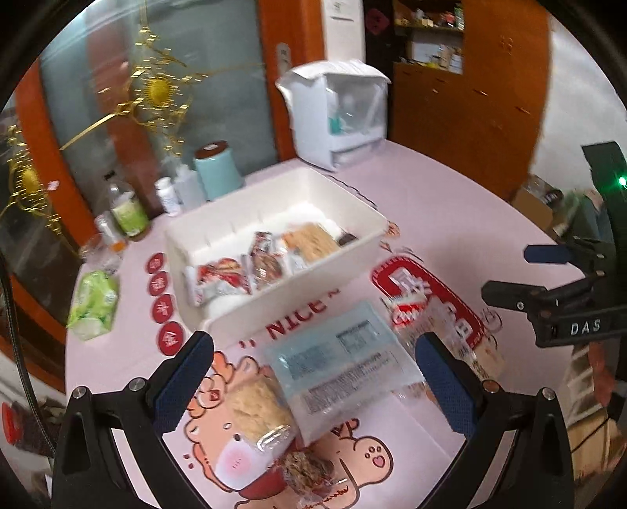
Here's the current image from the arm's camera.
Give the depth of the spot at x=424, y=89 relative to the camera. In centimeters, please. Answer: 146.3 cm, roughly.
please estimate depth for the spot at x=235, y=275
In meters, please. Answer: 0.346 m or so.
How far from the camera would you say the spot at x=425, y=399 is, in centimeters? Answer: Estimated at 24.2 cm.
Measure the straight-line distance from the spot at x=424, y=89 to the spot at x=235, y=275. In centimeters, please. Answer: Looks like 215.5 cm.
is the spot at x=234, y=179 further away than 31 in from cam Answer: no
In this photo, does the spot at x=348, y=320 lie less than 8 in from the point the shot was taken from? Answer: no
